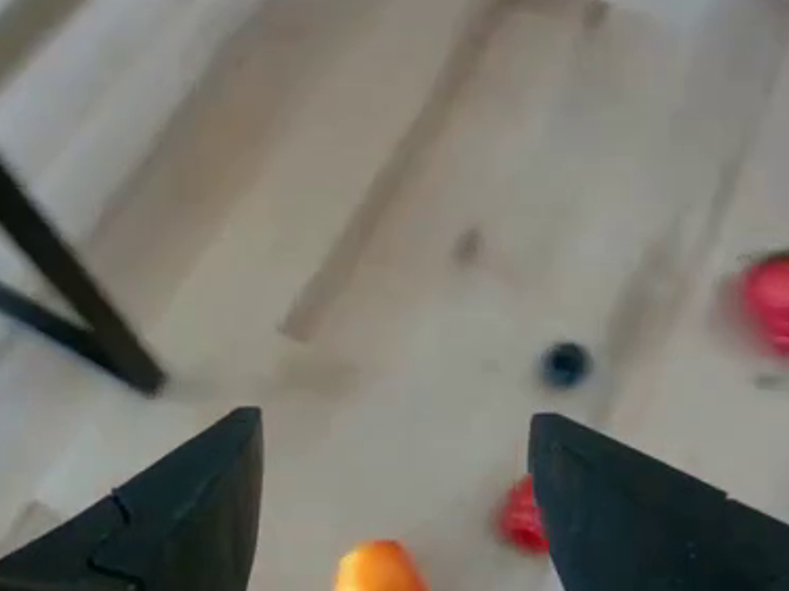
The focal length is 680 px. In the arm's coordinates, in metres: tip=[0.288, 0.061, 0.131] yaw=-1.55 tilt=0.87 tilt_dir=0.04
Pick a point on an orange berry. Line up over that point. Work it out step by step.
Orange berry: at (383, 589)
Going straight down, the gripper lands at: (378, 565)
Gap right in the image ≈ 0.002 m
Gap up in the image ≈ -0.007 m
Image right, in the arm's axes = (cos(yaw), sin(yaw)) = (cos(-1.55), sin(-1.55)) = (0.021, -1.000)
Image up, in the arm's axes = (-sin(yaw), cos(yaw)) = (1.000, 0.021)
Move = gap right · image right + gap up · image up = 0.002 · (0.021, -1.000) + (-0.007) · (1.000, 0.021) = (-0.007, -0.002) m
New position = tip + move = (0.288, 0.061) + (-0.007, -0.002) = (0.281, 0.059) m
Length of the move = √((-0.007)² + (-0.002)²) = 0.007 m
Lined up already (within 0.02 m)? 0.007 < 0.02, so yes
